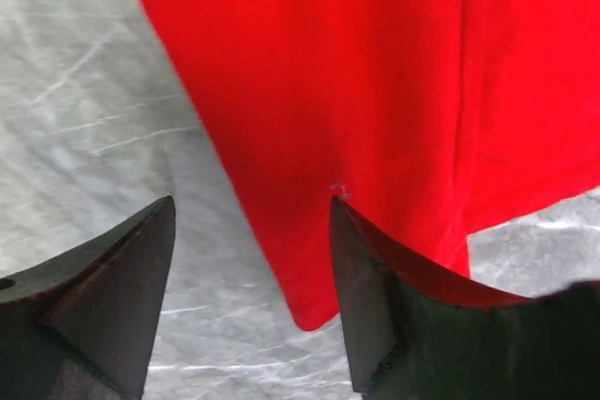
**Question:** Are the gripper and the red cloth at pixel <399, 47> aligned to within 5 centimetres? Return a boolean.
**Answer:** False

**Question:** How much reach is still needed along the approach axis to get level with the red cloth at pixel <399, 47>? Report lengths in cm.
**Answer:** 2.8 centimetres or so.

